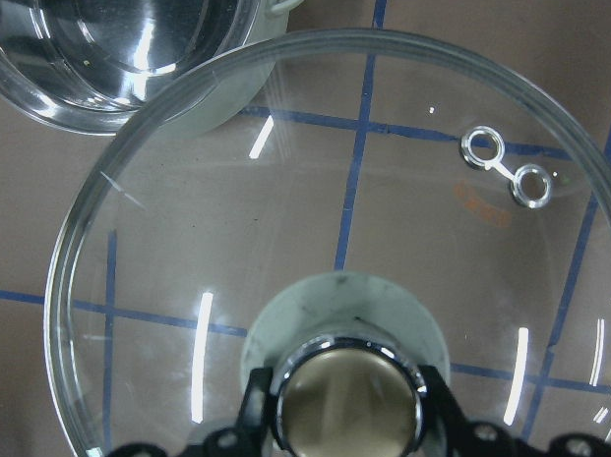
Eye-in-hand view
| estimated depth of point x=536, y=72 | 422 millimeters. |
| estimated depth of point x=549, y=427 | 492 millimeters. |
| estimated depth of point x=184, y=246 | 436 millimeters. |
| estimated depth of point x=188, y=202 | 417 millimeters. |
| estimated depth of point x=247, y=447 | 108 millimeters. |
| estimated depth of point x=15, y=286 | 511 millimeters. |
